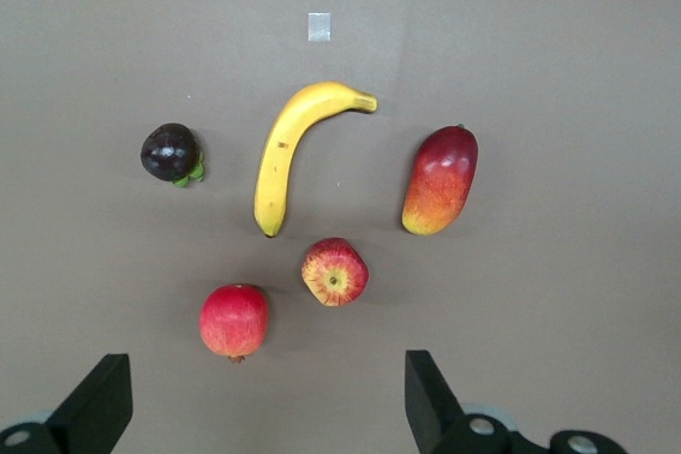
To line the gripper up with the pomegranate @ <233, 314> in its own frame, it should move 60 millimetres left and 100 millimetres down.
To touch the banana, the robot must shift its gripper 26 millimetres right, 120 millimetres up and 326 millimetres forward.
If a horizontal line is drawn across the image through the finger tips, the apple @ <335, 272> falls above it.
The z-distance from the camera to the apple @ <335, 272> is 482 millimetres.
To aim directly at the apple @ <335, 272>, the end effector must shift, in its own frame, down.
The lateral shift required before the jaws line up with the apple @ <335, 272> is 46 millimetres right.
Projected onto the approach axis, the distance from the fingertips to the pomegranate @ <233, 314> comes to 317 millimetres.
